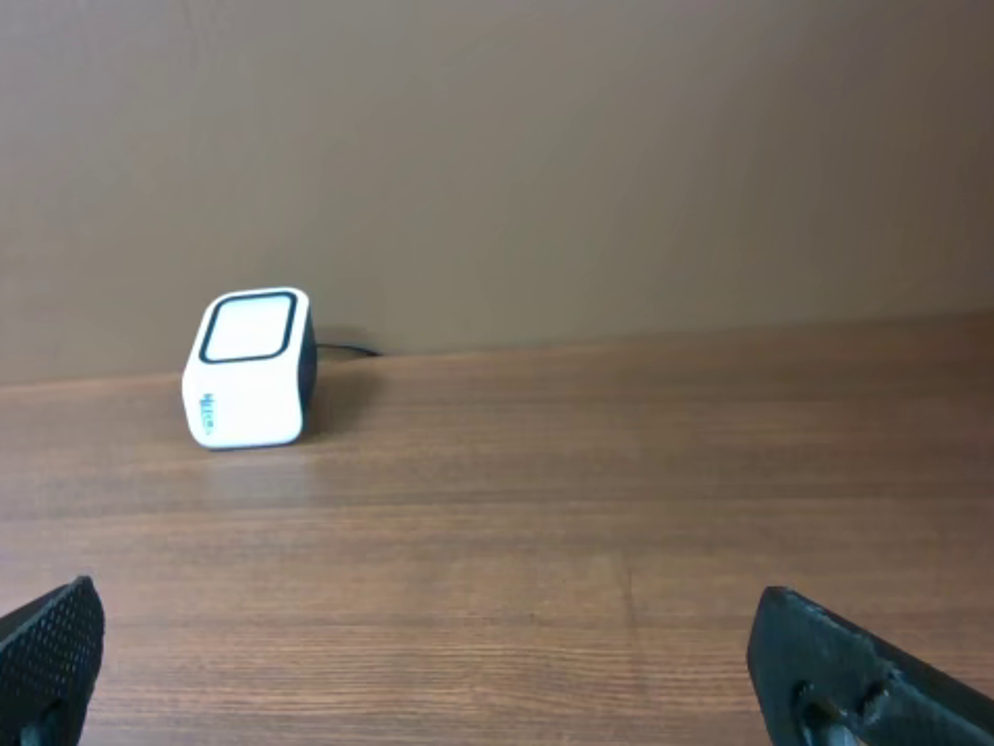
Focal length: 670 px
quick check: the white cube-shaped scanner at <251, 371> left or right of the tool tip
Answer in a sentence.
Compared with the jaws, the white cube-shaped scanner at <251, 371> is off to the left.

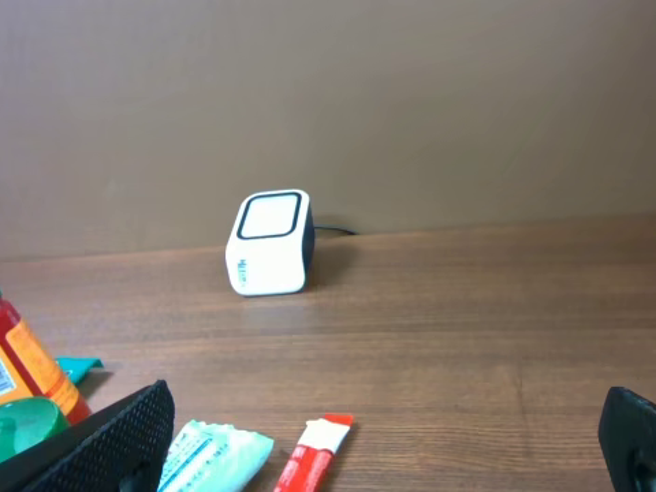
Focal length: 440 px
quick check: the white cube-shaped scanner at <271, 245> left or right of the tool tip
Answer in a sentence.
Compared with the jaws, the white cube-shaped scanner at <271, 245> is off to the left.

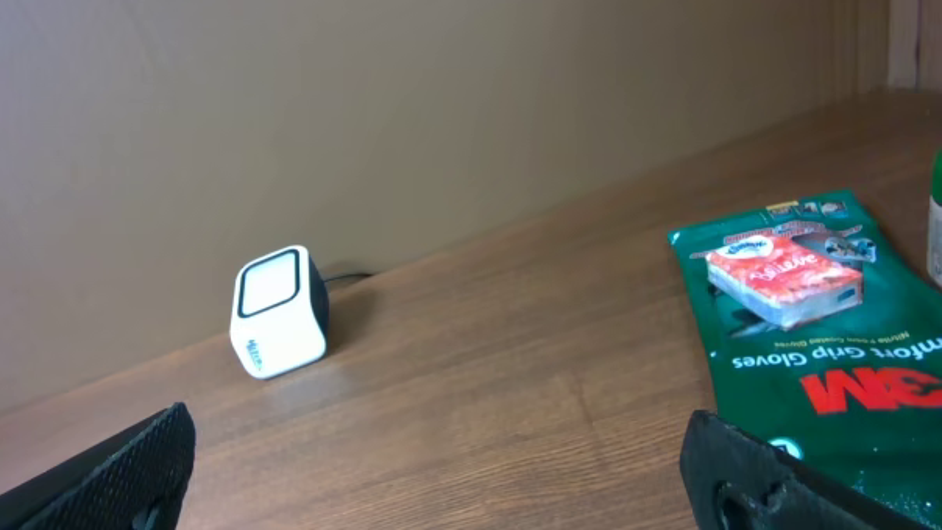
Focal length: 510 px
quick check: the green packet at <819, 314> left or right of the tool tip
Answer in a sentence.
Compared with the jaws, the green packet at <819, 314> is off to the right.

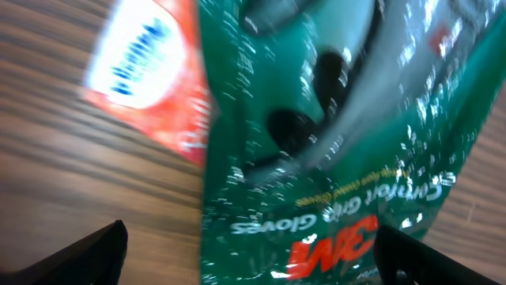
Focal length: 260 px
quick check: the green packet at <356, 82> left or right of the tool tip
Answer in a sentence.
Compared with the jaws, the green packet at <356, 82> is off to the right.

